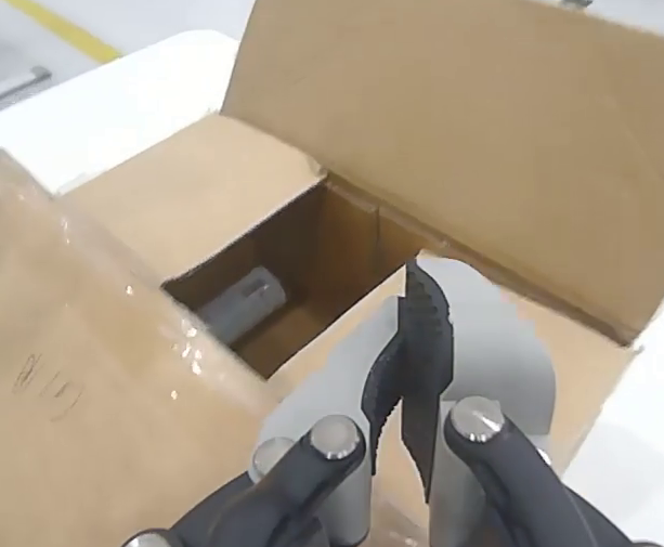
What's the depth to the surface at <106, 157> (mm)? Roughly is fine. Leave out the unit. 650
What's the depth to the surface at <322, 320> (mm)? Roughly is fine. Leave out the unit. 435
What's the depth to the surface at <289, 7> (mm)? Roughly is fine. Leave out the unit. 343
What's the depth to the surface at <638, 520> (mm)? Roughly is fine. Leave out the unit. 298
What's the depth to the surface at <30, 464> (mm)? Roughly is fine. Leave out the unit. 211
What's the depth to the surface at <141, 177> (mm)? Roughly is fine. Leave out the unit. 335
